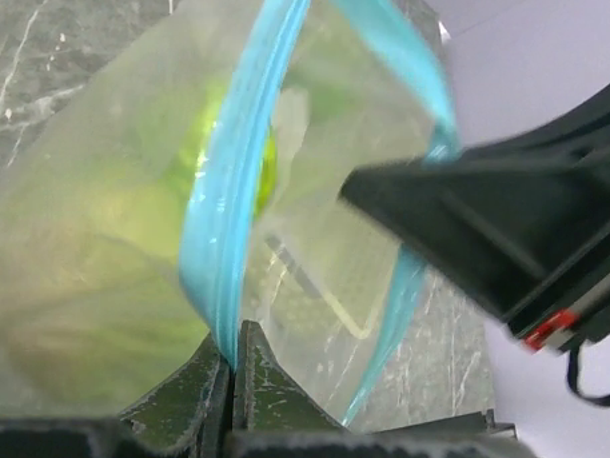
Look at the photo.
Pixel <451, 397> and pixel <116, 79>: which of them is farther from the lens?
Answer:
pixel <451, 397>
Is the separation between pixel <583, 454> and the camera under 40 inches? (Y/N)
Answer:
Y
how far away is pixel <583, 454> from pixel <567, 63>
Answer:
~24.1 inches
